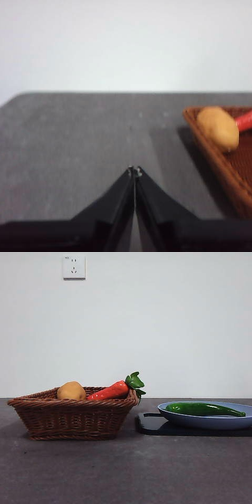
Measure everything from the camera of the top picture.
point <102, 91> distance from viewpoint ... 754 mm.
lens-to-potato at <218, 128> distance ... 383 mm.
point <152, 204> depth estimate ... 89 mm.
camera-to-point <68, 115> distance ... 584 mm.
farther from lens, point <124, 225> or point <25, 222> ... Point <124, 225>.
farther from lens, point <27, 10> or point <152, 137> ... Point <27, 10>.
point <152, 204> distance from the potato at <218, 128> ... 327 mm.
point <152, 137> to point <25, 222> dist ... 436 mm.
